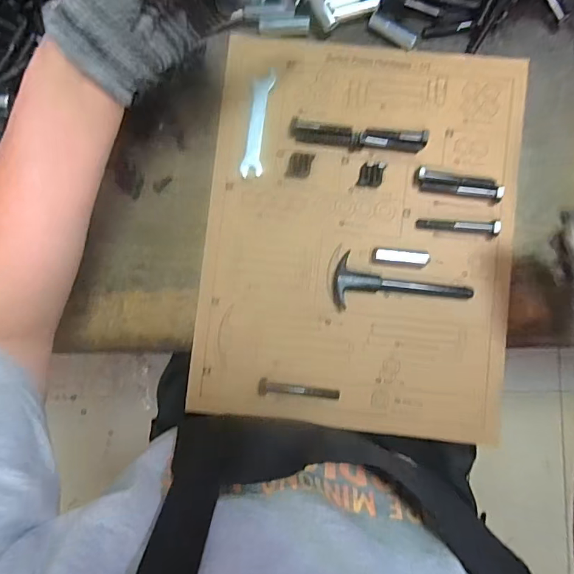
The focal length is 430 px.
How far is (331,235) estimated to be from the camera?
420mm

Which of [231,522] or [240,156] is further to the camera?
[240,156]

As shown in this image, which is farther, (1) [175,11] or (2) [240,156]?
(2) [240,156]

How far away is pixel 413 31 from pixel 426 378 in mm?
333

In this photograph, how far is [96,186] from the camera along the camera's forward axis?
31.4 cm

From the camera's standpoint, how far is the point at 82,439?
3.377ft

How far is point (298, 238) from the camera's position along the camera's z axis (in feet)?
1.379

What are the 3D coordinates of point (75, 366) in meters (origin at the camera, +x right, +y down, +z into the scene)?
(-0.517, 0.194, 1.052)

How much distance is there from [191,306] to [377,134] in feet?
0.801

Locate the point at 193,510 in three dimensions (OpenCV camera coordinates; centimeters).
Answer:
(-5.1, 12.2, 23.4)

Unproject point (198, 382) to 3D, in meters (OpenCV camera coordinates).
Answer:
(-0.085, 0.092, 0.411)

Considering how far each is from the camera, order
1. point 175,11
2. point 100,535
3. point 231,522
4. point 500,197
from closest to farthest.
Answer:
1. point 100,535
2. point 231,522
3. point 175,11
4. point 500,197

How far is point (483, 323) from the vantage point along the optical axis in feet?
1.321

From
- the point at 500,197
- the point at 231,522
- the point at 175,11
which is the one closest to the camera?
the point at 231,522

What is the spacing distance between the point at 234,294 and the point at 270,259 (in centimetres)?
4.9

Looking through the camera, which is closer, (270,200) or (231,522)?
(231,522)

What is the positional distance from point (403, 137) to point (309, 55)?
12.3 centimetres

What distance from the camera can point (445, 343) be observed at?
1.339 feet

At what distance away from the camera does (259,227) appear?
0.420 metres

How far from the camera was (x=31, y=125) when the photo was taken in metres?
0.275

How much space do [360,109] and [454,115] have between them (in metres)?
0.091

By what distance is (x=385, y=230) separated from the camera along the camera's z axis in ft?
1.366

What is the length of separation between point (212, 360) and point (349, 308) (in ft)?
0.464
